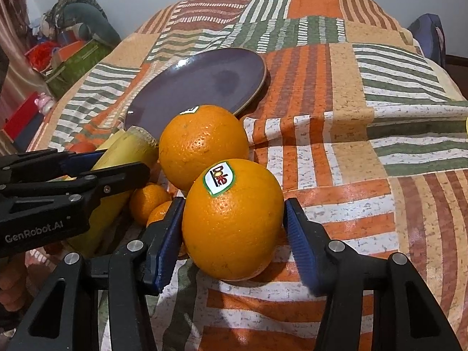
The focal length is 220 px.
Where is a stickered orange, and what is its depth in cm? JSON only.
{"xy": [235, 203], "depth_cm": 9.1}
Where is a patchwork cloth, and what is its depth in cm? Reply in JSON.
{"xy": [357, 124], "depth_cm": 15.9}
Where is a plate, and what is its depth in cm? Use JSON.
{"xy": [227, 79], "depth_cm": 27.4}
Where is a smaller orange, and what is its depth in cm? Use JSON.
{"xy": [145, 199], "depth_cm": 14.9}
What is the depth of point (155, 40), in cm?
46.6
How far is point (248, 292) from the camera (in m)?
0.104
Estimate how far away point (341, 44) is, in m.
0.270
